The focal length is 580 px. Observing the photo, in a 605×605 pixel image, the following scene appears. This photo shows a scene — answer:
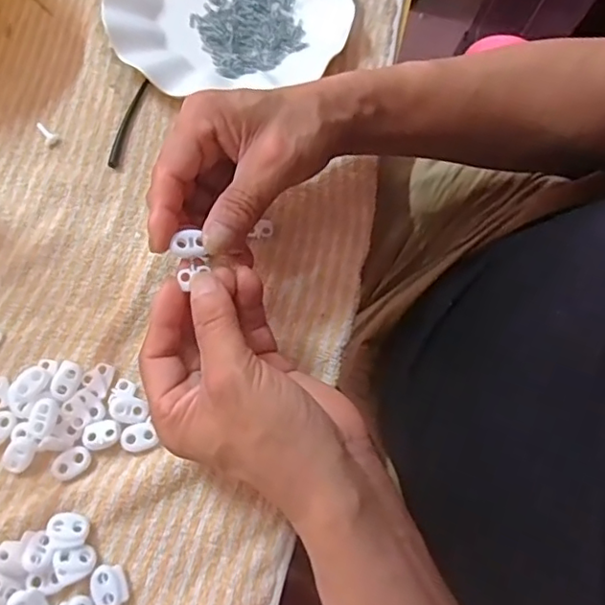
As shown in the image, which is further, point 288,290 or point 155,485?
point 288,290

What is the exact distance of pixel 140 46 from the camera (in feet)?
1.32

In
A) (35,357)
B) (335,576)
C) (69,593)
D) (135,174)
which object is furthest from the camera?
(135,174)

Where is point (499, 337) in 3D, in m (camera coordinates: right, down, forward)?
(0.115, 0.019, 0.371)

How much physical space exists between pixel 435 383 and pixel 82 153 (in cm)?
28.7

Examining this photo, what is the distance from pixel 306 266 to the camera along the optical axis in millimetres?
378

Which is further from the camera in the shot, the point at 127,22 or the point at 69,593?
the point at 127,22

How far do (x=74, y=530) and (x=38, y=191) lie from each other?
218 mm

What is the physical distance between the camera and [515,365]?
0.35 m

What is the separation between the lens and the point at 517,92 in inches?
14.54

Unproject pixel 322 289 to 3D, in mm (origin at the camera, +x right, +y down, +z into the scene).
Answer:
(10, -10, 373)

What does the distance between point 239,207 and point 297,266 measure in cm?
8.6

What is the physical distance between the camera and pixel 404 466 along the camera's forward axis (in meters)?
0.39

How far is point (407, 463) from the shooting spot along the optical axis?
38.4 cm

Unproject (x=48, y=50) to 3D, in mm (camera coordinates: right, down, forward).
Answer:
(-195, -193, 407)

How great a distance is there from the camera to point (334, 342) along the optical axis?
0.36 m

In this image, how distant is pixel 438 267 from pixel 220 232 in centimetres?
20.4

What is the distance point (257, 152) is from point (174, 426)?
0.479 ft

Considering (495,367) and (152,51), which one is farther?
(152,51)

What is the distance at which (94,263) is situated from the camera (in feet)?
1.18

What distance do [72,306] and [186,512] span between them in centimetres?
14.3

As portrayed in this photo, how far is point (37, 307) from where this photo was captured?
13.60 inches

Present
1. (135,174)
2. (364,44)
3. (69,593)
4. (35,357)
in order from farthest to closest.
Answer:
(364,44)
(135,174)
(35,357)
(69,593)
